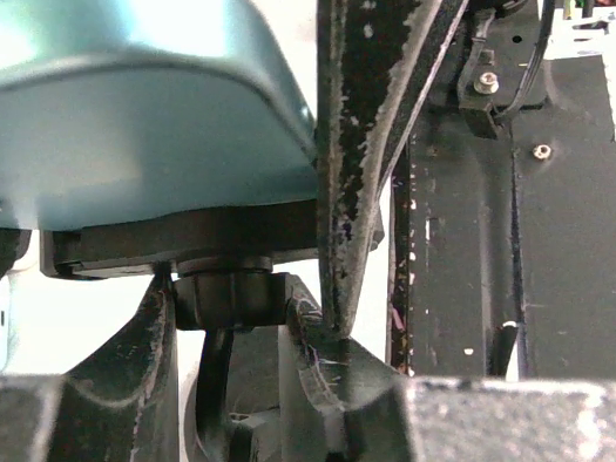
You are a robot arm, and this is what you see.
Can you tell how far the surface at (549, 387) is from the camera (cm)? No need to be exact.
4 centimeters

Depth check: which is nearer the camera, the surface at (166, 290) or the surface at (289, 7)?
The surface at (166, 290)

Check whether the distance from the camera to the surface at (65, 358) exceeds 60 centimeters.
No

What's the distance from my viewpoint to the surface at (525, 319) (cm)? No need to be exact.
29 centimeters

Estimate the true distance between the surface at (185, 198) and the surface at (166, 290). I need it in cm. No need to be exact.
3 centimeters

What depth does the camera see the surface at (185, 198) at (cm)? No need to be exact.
10 centimeters

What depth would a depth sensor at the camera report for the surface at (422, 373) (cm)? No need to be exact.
29 centimeters

